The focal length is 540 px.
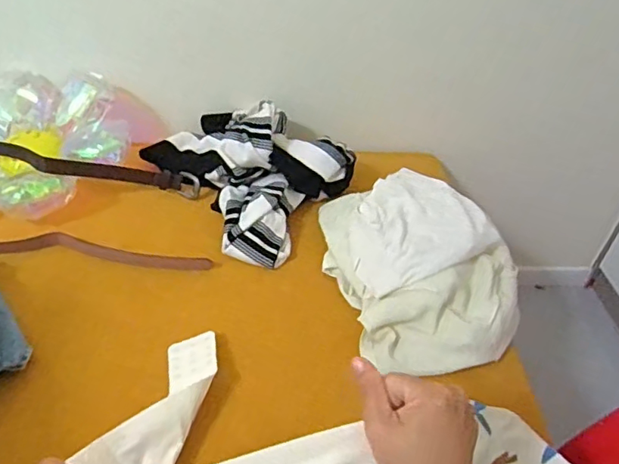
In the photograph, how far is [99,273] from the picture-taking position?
0.70 meters

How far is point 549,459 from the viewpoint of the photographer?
0.54 meters

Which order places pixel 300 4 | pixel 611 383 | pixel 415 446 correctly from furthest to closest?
pixel 611 383 > pixel 300 4 > pixel 415 446

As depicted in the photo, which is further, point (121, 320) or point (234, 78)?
point (234, 78)

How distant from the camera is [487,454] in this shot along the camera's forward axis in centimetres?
55.6

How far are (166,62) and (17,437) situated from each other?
2.286ft

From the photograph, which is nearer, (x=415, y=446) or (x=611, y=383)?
(x=415, y=446)

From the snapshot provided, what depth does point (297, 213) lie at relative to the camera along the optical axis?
84.7 cm

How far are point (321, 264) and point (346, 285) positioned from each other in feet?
0.17

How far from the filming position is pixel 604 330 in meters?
1.23

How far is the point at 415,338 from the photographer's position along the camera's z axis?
0.65m

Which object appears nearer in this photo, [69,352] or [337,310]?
[69,352]

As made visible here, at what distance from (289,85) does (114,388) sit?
0.75 m

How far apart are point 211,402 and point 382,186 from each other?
367 millimetres

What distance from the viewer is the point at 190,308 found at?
66.9cm

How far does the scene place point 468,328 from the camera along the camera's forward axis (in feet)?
2.13

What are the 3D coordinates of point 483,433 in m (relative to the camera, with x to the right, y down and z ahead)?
(0.181, 0.210, 0.567)

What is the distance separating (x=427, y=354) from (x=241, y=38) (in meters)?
0.73

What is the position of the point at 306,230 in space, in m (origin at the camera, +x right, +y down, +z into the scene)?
(-0.004, -0.003, 0.799)

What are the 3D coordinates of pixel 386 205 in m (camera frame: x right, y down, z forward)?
(0.104, -0.036, 0.737)

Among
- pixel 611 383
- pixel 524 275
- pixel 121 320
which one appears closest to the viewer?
pixel 121 320

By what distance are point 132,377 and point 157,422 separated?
9.1cm

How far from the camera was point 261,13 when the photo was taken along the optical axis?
1.06 meters
